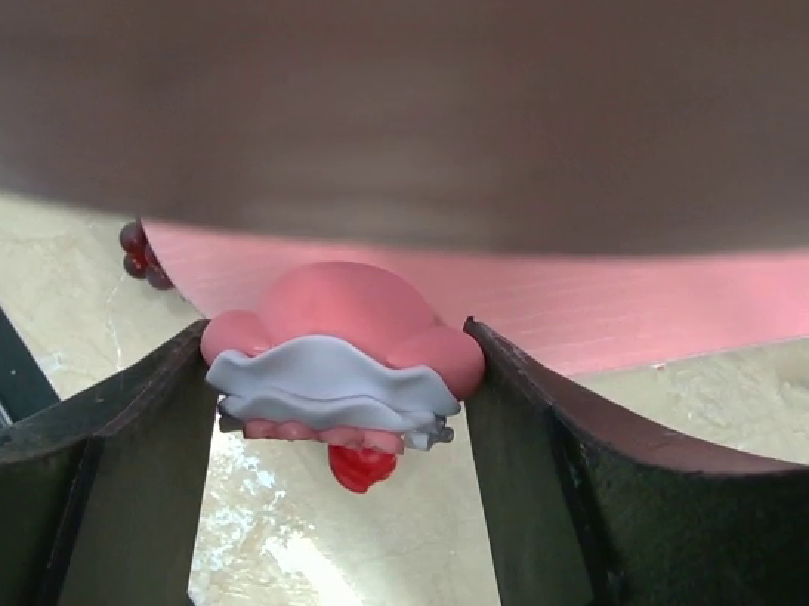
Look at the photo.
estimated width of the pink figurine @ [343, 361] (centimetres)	5
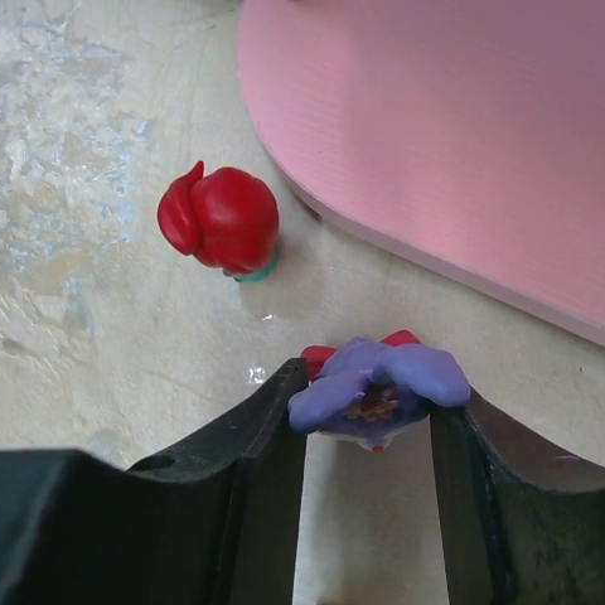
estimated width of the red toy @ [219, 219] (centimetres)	4
